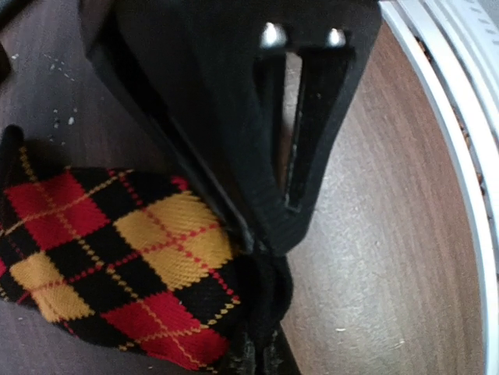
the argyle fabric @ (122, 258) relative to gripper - 2.1 inches left, then 1.0 inches up, then 0.4 inches forward
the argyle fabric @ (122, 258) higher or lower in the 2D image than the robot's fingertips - higher
